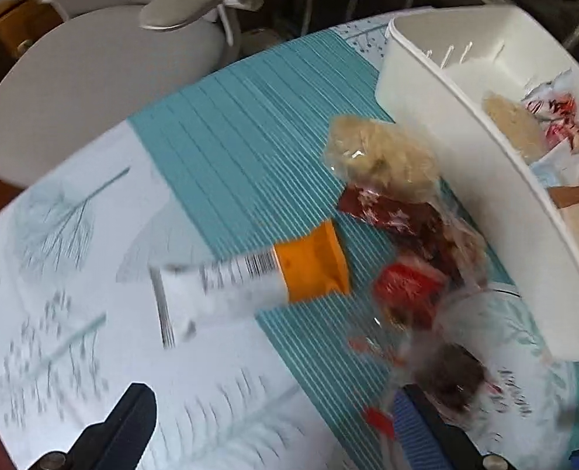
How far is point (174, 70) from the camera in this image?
56.2cm

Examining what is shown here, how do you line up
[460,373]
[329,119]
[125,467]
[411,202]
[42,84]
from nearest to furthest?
1. [125,467]
2. [460,373]
3. [411,202]
4. [329,119]
5. [42,84]

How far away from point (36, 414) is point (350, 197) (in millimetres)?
288

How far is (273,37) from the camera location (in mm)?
821

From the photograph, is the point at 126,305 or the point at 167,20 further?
the point at 167,20

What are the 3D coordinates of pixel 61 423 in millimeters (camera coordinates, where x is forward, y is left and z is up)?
(195, 163, -128)

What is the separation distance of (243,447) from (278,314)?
9.2cm

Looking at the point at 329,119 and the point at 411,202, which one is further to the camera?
the point at 329,119

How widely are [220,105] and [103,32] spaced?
53.7cm

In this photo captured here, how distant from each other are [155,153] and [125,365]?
6.54 inches

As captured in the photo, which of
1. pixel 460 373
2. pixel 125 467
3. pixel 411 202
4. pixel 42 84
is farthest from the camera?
pixel 42 84

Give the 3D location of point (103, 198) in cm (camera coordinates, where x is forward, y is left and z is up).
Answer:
(25.9, 14.5, 3.4)

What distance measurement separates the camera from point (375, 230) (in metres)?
0.27

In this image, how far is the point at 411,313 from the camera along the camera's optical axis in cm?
21.8

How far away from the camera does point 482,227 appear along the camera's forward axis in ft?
0.89

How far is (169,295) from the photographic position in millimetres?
230

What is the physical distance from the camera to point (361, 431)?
0.703ft

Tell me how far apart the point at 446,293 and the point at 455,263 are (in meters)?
0.04

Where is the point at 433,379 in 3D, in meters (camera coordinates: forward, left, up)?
(0.217, -0.099, -0.094)

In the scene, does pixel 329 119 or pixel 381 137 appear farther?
pixel 329 119

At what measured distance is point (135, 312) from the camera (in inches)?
9.06

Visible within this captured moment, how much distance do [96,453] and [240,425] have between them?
162 millimetres

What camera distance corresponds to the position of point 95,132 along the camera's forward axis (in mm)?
508
